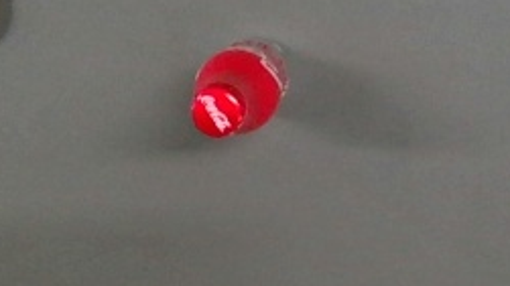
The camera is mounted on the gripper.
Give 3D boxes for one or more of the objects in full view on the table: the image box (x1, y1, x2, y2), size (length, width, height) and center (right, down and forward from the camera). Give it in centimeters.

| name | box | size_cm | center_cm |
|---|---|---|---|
| red bottle | [191, 41, 289, 138] | [4.3, 4.1, 18.7] | [-0.3, -4.1, 50.5] |

